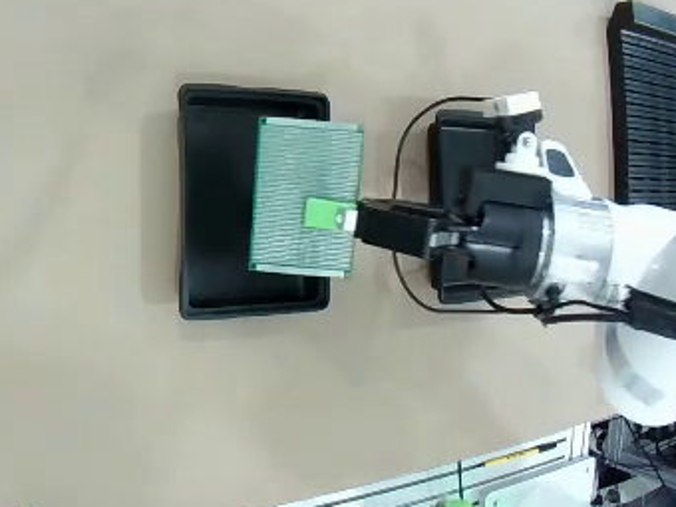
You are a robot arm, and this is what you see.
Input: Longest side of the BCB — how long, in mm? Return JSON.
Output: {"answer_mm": 121}
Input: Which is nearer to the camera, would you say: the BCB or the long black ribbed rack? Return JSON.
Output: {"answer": "BCB"}
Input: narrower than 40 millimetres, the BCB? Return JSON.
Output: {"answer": false}
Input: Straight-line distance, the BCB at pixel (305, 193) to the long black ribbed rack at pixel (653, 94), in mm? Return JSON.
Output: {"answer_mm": 581}
